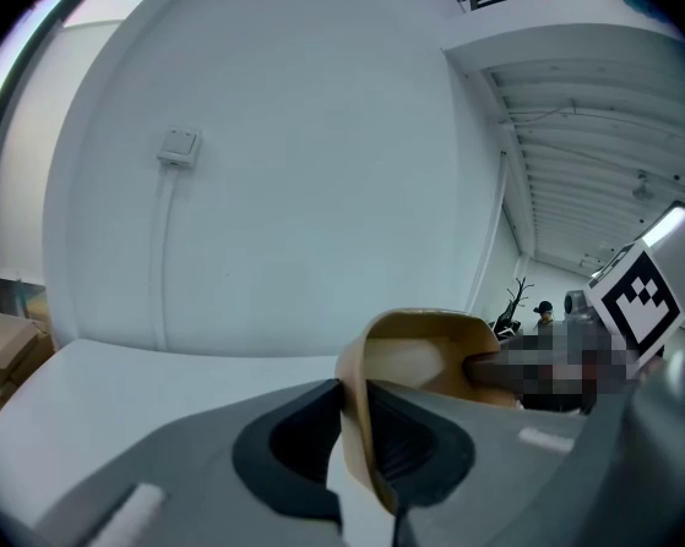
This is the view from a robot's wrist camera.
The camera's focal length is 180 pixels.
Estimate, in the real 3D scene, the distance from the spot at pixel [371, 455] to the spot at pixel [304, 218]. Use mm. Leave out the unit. 509
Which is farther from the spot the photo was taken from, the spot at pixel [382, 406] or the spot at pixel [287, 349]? spot at pixel [287, 349]
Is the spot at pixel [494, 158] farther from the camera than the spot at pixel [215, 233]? Yes.
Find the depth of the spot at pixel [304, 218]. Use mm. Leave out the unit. 498
